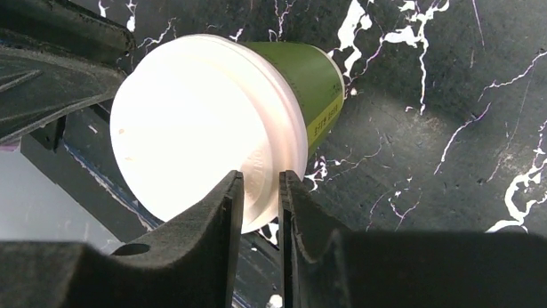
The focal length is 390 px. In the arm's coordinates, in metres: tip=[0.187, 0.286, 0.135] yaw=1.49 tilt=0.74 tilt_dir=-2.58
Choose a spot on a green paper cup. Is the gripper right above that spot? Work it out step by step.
Green paper cup: at (226, 106)
Going straight down, the gripper lands at: (257, 177)
Error right in the picture ≈ -0.013 m
Error up in the picture ≈ 0.026 m
Picture right, in the arm's axes = (cos(yaw), sin(yaw)) = (cos(1.49), sin(1.49)) = (0.081, 0.997)
Picture up, in the arm's axes = (-sin(yaw), cos(yaw)) = (-0.997, 0.081)
Move = error right × picture right + error up × picture up = -0.013 × (0.081, 0.997) + 0.026 × (-0.997, 0.081) = (-0.027, -0.011) m
Goal = tip + move = (0.187, 0.286) + (-0.027, -0.011) = (0.160, 0.275) m
Length of the move = √((-0.027)² + (-0.011)²) = 0.029 m
Lined up (within 0.02 m)? 0.029 ≥ 0.02, so no
